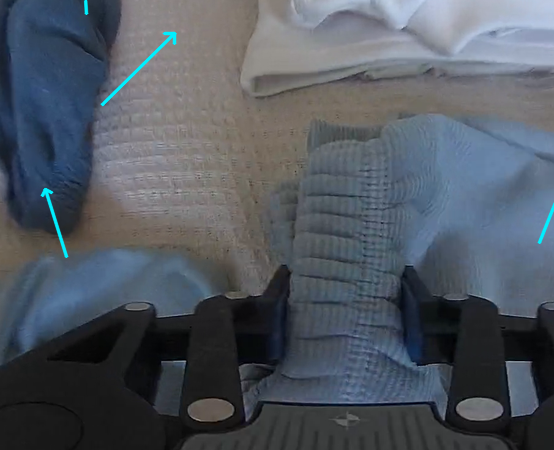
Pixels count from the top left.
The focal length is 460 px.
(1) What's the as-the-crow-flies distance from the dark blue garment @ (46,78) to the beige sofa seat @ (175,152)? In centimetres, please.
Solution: 9.1 cm
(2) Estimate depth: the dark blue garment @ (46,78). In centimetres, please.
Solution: 23.3 cm
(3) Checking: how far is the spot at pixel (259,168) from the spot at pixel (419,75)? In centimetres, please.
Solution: 10.9 cm
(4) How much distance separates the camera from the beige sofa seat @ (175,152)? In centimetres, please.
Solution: 24.7 cm
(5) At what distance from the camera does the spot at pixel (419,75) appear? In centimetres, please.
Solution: 25.0 cm
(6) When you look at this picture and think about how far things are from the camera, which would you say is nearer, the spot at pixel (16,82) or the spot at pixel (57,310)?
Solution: the spot at pixel (57,310)
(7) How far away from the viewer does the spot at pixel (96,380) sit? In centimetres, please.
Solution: 7.0 cm
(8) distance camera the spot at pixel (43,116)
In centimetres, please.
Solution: 22.9 cm
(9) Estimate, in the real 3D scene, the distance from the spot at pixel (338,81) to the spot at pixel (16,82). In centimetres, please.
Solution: 19.3 cm
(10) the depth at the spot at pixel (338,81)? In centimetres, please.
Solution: 25.2 cm
